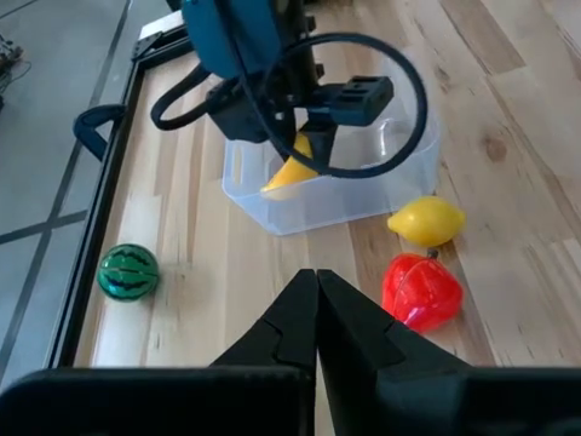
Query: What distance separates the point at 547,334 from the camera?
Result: 0.283 m.
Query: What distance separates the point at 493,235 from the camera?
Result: 0.336 m.
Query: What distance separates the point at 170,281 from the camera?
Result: 0.432 m.
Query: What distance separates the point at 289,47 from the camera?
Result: 0.276 m.
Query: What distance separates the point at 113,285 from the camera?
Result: 0.395 m.
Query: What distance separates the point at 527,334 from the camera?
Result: 0.287 m.
